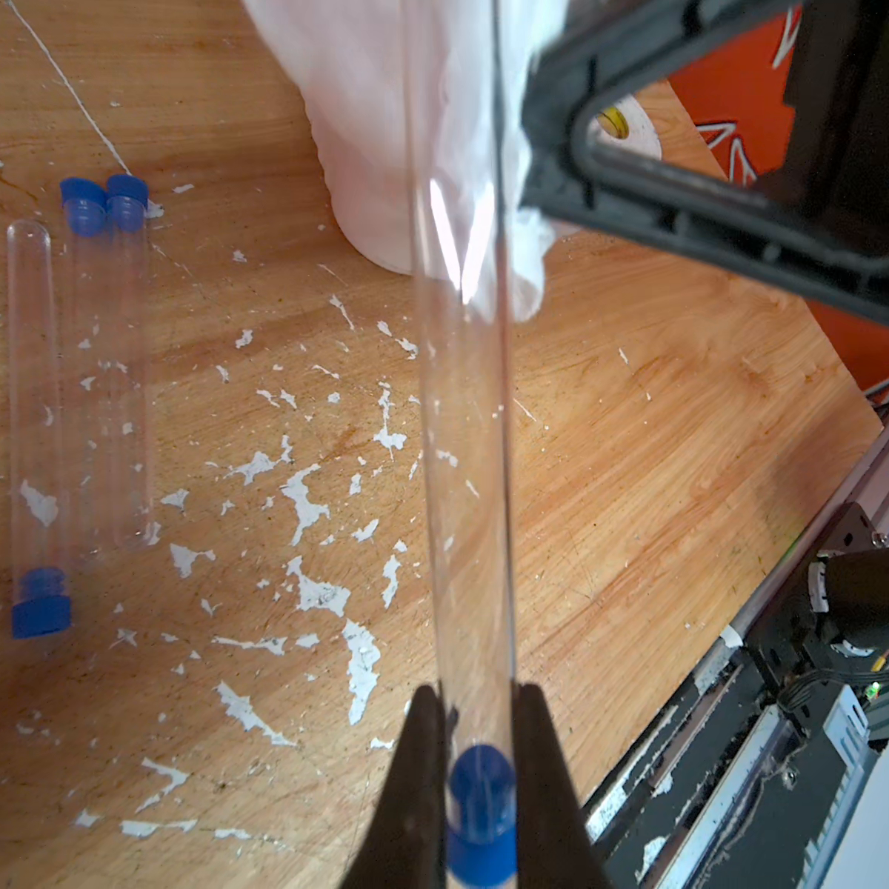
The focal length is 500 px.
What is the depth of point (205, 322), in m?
0.24
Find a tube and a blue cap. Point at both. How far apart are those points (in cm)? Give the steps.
Tube: at (37, 467), depth ~ 19.3 cm
Blue cap: at (42, 609), depth ~ 17.4 cm
Gap in the image plane ~ 4.9 cm
Depth gap = 19.3 - 17.4 = 1.9 cm
Total distance = sqrt(gap in the image plane**2 + depth gap**2) = sqrt(4.9**2 + 1.9**2) = 5.3 cm
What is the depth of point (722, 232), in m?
0.08
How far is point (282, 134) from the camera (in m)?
0.30
